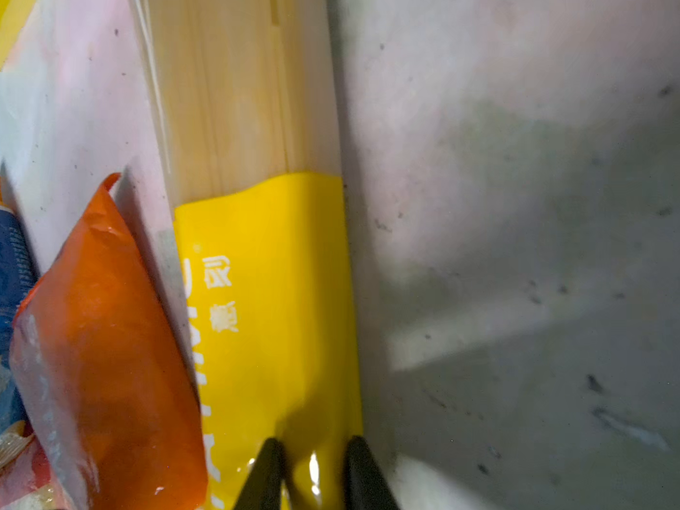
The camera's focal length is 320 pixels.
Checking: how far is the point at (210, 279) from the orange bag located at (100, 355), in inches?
The direct distance between the point at (210, 279) and the orange bag located at (100, 355) works out to 3.9 inches.
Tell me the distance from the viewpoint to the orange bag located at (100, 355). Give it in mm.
Relative to the camera, the orange bag located at (100, 355) sits at a depth of 140 millimeters.
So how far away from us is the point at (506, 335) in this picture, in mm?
Seen from the camera, the point at (506, 335) lies at a depth of 83 millimeters.
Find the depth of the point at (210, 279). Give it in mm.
In this image, the depth of the point at (210, 279) is roughly 89 millimeters.
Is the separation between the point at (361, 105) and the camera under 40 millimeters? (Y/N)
N
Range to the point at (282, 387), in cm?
From the lens, the point at (282, 387) is about 8.3 centimeters away.
